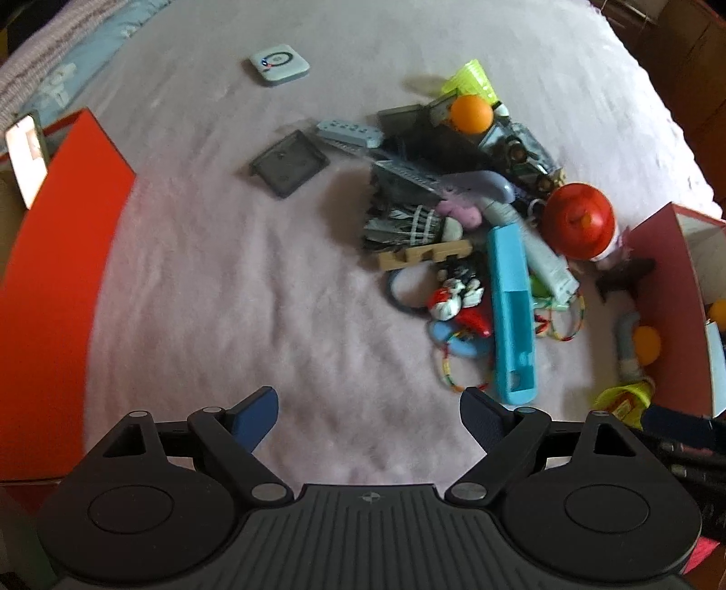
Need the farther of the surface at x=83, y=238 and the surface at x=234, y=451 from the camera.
The surface at x=83, y=238.
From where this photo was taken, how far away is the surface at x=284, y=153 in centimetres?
29.1 centimetres.
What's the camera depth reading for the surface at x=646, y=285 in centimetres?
27.4 centimetres.
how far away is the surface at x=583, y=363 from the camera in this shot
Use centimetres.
26.8 centimetres.
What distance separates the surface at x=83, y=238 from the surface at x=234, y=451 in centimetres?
29.4 centimetres.
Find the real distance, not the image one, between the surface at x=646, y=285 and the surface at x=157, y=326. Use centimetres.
48.3 centimetres.
